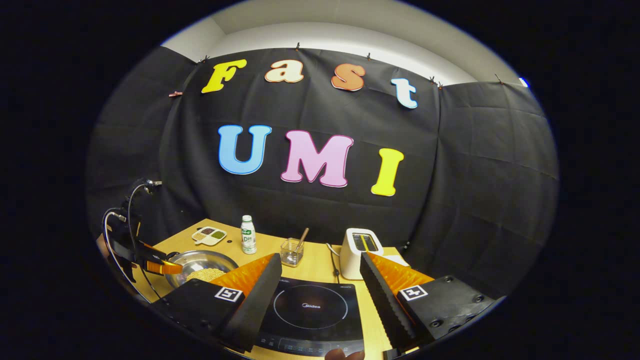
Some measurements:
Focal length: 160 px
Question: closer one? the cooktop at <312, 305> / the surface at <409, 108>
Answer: The cooktop at <312, 305> is nearer the lens.

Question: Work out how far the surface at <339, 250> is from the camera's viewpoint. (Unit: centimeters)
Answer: Its depth is about 75.2 cm.

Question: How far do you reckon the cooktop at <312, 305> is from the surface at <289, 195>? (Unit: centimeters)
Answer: About 68.8 cm.

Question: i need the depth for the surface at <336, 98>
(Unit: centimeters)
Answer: Roughly 90.3 cm.

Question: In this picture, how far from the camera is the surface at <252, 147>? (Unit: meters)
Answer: It's 0.860 m away.

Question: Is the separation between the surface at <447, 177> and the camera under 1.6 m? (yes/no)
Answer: Yes

